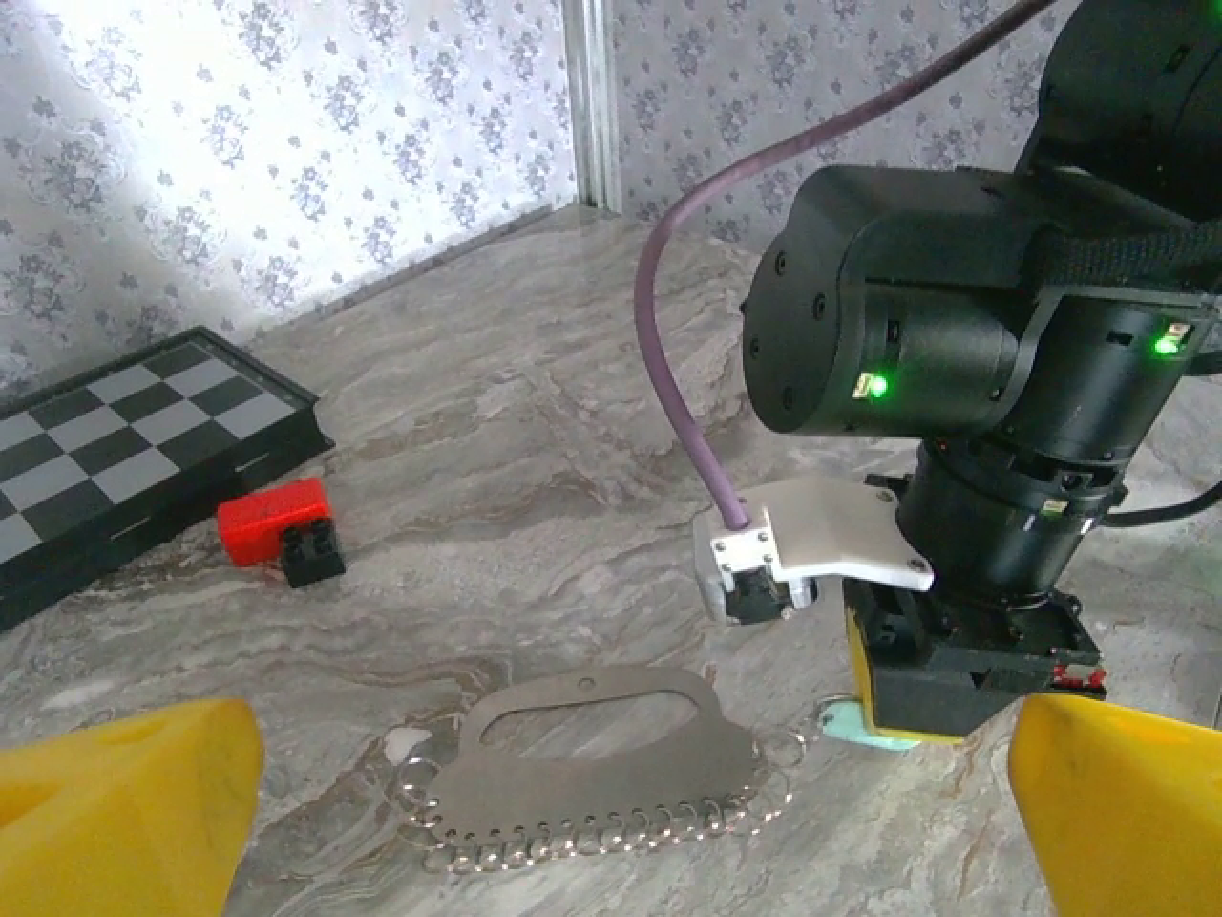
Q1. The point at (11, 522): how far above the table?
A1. 4.0 centimeters

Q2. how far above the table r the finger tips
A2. 23.3 centimeters

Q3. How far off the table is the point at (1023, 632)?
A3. 12.1 centimeters

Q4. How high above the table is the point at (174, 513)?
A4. 1.7 centimeters

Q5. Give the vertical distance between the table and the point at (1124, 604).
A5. 0.0 centimeters

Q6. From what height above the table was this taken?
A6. 31.8 centimeters

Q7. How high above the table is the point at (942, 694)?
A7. 7.5 centimeters

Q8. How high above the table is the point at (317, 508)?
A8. 2.6 centimeters

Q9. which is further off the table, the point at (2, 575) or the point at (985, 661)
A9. the point at (985, 661)

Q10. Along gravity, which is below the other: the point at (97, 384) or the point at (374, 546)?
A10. the point at (374, 546)

